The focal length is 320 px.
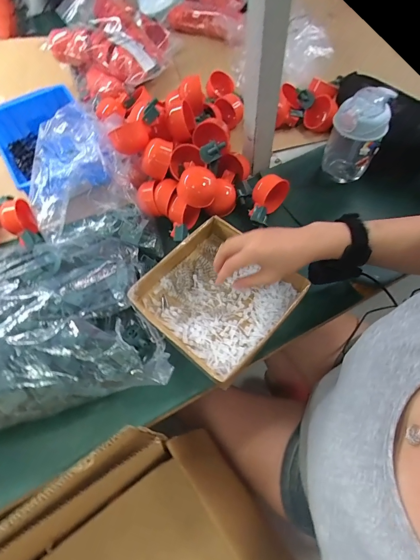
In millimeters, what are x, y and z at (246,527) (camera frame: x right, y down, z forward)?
(52, 356, 456)

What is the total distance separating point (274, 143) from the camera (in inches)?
25.23

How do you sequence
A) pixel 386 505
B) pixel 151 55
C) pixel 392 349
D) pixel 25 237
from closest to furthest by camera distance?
1. pixel 386 505
2. pixel 392 349
3. pixel 25 237
4. pixel 151 55

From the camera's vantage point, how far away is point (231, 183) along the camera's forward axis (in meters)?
0.559

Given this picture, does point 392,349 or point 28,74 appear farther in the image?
point 28,74

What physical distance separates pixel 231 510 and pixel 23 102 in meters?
0.823

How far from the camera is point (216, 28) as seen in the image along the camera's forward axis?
76.1 cm

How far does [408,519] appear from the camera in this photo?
20.5cm

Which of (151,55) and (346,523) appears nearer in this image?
(346,523)

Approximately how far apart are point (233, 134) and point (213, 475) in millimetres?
633

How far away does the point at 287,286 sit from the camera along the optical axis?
47.4 centimetres

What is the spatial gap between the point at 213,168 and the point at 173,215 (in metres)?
0.119

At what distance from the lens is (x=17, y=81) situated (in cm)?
77.9

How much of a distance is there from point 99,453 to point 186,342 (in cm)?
17.8

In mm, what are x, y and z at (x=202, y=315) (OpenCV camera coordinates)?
(-11, 52, 458)

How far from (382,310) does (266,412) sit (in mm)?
312

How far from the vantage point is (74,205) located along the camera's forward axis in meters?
0.577

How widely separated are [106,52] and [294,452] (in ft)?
2.843

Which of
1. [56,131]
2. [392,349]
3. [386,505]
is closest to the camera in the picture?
[386,505]

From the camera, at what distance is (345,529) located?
24.2 centimetres

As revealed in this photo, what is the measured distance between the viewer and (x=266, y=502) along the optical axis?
527mm

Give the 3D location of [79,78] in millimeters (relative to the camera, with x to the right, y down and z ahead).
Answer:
(-306, -471, 739)

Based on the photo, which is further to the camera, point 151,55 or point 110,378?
point 151,55
